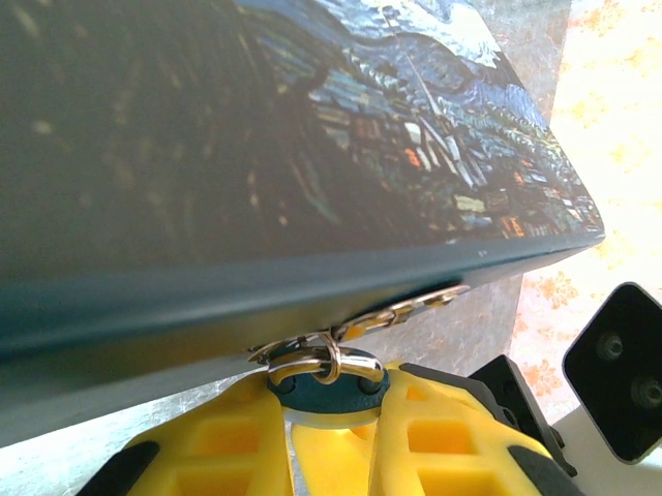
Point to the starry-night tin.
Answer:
(260, 155)

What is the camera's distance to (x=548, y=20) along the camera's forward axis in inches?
20.02

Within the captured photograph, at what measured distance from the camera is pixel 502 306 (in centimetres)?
53.2

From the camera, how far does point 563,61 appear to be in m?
0.658

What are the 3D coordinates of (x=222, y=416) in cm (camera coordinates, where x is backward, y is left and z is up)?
(-7.2, 1.8, -3.0)

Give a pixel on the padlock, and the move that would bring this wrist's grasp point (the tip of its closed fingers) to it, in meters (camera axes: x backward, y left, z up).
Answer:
(329,388), offset (0.012, 0.000, 0.007)

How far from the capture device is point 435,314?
375 mm

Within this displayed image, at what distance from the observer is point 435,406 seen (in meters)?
0.076

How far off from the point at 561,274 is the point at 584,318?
7.3 cm

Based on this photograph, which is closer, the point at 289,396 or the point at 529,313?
the point at 289,396

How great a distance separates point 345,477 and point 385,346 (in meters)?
0.210

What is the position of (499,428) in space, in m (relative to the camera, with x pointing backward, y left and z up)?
(-0.068, -0.029, -0.030)

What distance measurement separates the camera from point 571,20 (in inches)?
25.83

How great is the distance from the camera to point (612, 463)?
0.129 m

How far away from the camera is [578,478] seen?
14.3cm

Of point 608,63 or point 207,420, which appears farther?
point 608,63

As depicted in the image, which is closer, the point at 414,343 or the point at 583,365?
the point at 583,365

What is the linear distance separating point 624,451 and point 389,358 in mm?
209

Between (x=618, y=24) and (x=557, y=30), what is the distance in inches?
6.25
